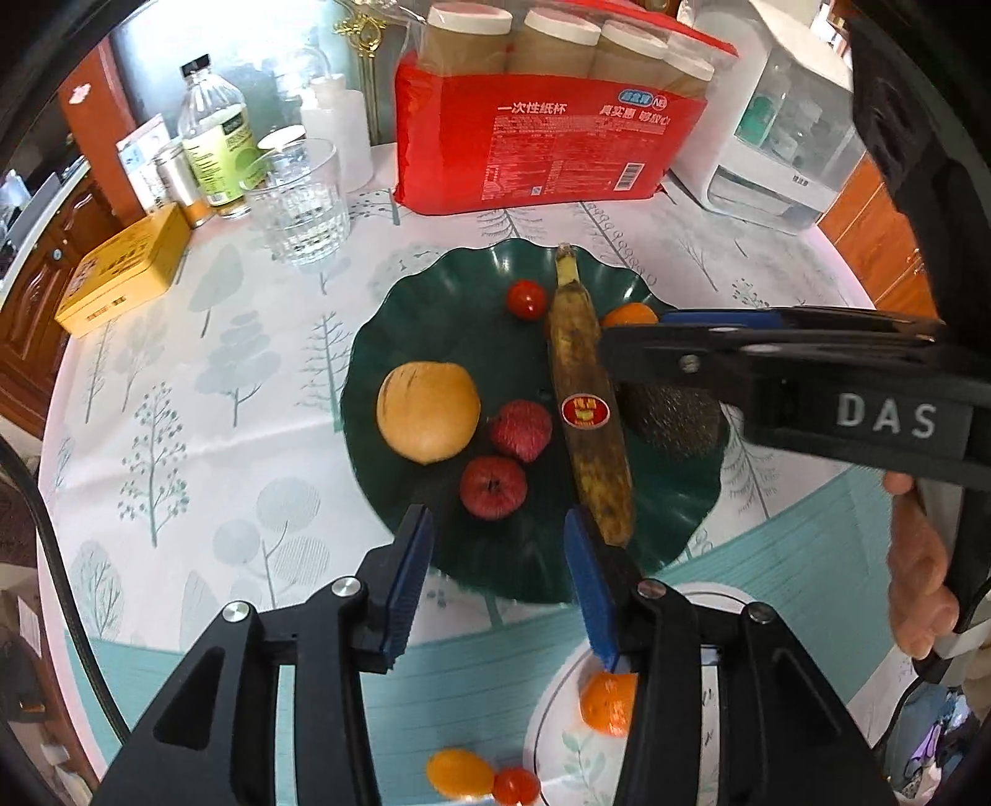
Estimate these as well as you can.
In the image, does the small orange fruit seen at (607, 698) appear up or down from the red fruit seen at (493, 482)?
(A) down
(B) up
A
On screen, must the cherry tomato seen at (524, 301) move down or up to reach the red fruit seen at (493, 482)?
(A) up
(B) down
B
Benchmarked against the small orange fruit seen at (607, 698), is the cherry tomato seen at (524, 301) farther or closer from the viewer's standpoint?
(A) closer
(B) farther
B
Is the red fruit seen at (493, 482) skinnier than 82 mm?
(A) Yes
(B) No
A
